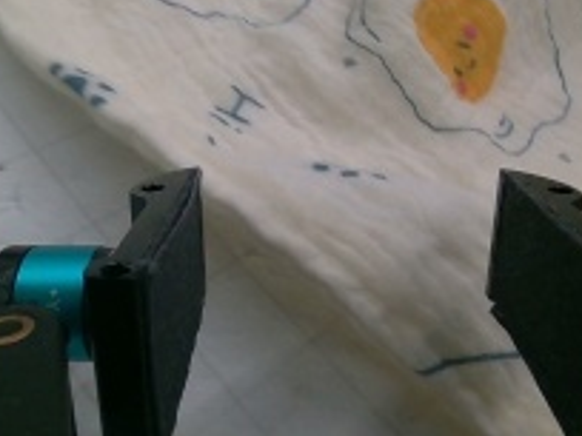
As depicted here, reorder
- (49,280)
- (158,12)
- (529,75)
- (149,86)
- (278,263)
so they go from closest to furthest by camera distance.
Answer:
(49,280)
(278,263)
(149,86)
(158,12)
(529,75)

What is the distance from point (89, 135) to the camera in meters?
0.137

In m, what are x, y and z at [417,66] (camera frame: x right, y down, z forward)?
(0.036, -0.043, 0.174)

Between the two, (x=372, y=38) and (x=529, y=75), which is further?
(x=529, y=75)

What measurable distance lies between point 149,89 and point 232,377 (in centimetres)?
7.2

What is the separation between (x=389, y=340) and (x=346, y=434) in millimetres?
25

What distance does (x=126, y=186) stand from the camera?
12.9 cm

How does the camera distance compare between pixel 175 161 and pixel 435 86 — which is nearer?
pixel 175 161

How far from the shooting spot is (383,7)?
0.592 ft

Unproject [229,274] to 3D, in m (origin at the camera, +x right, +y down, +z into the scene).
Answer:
(-0.012, 0.011, 0.117)

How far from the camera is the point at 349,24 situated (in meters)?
0.181

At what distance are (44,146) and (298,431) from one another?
0.083 metres

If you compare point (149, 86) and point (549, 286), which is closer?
point (549, 286)

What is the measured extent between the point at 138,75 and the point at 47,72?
22 mm

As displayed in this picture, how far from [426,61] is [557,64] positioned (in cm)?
5.9

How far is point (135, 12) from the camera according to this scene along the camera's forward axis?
170 millimetres

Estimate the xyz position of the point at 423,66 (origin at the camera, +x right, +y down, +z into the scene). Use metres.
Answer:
(0.038, -0.043, 0.175)

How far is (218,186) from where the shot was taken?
0.392ft

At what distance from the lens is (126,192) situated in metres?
0.130

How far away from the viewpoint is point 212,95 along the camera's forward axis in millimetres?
156

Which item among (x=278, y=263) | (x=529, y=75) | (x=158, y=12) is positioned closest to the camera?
(x=278, y=263)

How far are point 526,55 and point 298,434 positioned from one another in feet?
0.481

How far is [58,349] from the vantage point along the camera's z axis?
0.210 feet
